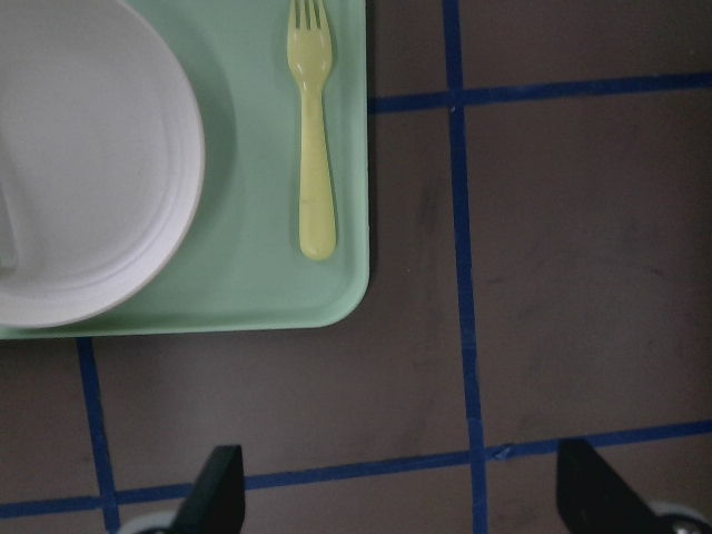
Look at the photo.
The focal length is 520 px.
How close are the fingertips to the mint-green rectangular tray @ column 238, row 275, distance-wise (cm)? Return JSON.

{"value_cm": 19}

